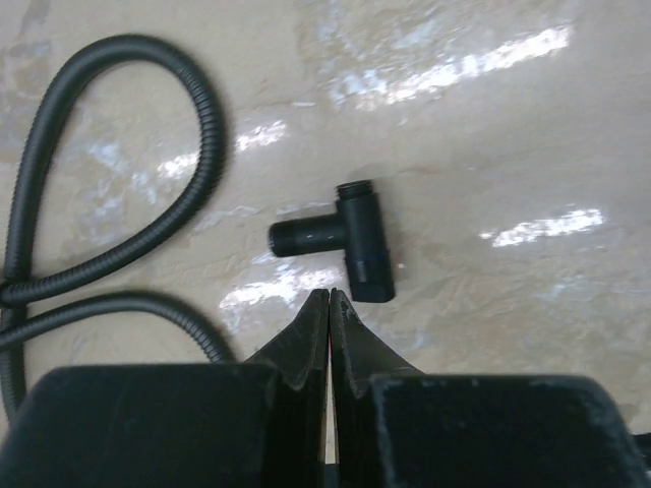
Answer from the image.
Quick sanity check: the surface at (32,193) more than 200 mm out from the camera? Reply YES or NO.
YES
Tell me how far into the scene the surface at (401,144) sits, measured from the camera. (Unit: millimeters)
208 mm
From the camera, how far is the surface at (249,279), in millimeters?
248 mm
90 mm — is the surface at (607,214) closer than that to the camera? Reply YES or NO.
NO
